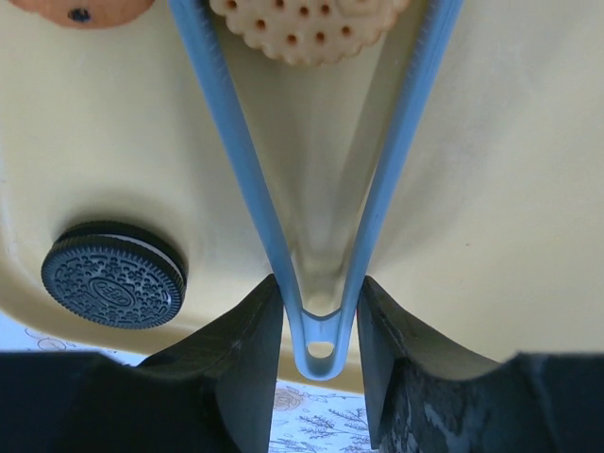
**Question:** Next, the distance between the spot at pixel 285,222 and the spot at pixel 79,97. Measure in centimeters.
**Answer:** Approximately 6.8 cm

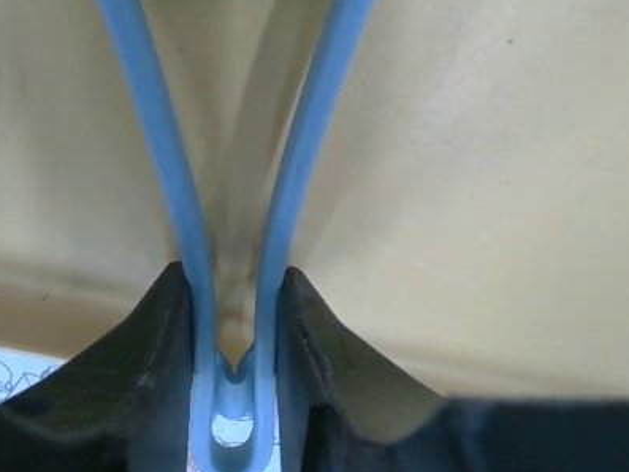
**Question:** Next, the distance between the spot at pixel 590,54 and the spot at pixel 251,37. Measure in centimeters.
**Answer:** Approximately 6.3 cm

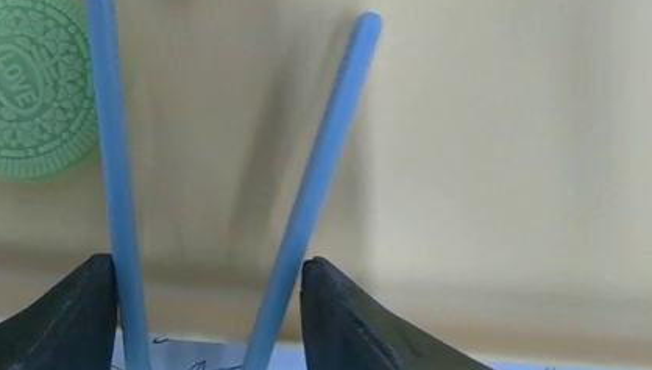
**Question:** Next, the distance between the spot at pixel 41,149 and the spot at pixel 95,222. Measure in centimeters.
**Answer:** Approximately 2.2 cm

